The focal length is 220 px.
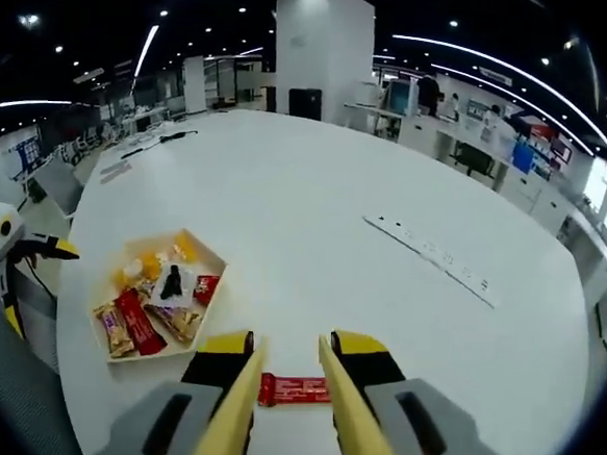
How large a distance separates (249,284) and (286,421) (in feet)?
0.570

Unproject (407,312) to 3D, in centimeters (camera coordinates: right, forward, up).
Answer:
(13.3, 24.1, -10.6)

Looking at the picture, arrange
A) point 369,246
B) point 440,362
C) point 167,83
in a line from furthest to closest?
point 167,83 → point 369,246 → point 440,362

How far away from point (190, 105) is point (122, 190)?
19.935 ft

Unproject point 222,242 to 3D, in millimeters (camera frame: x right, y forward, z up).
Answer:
(-129, 332, -22)

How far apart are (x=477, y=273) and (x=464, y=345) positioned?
0.154 m

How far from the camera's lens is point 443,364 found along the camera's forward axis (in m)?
0.179

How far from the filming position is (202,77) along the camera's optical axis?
4686mm

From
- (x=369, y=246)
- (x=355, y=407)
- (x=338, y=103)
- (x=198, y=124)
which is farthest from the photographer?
(x=338, y=103)

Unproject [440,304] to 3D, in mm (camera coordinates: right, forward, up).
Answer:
(192, 248, -104)

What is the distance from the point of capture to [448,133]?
1.593m

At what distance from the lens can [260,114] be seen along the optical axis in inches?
52.64

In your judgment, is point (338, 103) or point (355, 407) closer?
point (355, 407)

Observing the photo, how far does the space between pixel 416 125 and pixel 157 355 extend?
2.371 m

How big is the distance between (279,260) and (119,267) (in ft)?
0.834

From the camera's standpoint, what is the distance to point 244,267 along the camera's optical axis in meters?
0.294

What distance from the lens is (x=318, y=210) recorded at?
16.16 inches

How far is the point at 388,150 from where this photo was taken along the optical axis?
2.511ft

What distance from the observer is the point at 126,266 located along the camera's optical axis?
0.839ft

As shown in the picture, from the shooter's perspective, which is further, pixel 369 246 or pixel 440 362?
pixel 369 246

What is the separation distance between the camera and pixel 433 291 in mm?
267

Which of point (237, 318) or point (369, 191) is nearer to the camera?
point (237, 318)

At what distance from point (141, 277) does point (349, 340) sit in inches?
11.28
